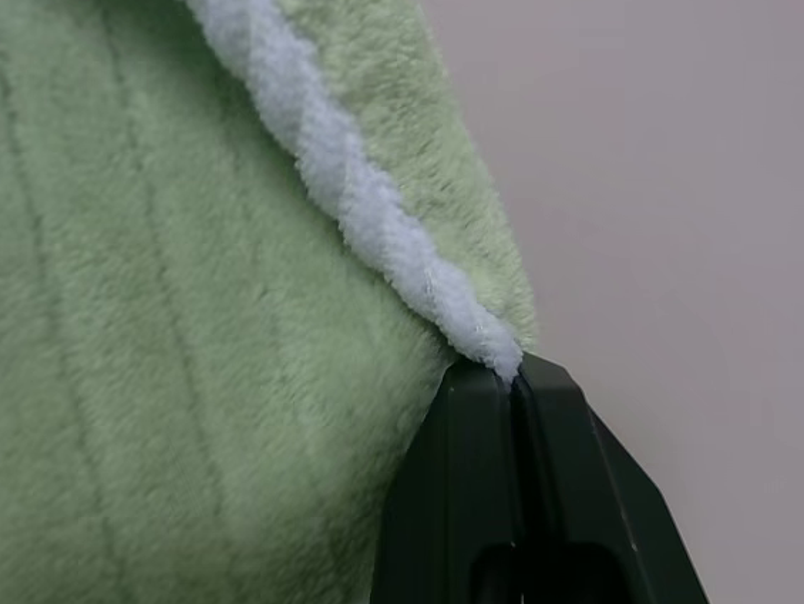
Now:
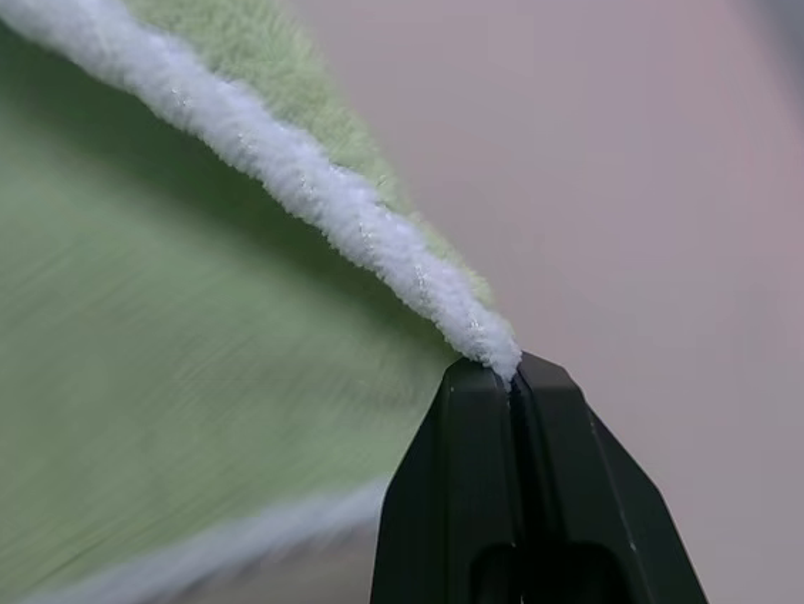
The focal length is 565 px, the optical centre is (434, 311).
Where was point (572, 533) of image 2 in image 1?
on the gripper
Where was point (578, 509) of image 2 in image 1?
on the gripper
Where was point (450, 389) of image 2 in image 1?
on the gripper
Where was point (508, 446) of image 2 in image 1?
on the gripper
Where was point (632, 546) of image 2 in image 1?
on the gripper
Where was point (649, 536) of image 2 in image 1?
on the gripper
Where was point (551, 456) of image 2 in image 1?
on the gripper
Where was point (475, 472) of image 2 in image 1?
on the gripper
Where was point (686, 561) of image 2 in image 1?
on the gripper
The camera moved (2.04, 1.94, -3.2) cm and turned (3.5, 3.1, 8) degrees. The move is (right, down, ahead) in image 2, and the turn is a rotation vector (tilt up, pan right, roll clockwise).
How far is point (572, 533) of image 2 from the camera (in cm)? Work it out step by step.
Match in image 1: it moves with the camera, so can't triangulate
Depth ≈ 5.8 cm
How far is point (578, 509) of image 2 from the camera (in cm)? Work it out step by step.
Match in image 1: it moves with the camera, so can't triangulate
Depth ≈ 6.1 cm
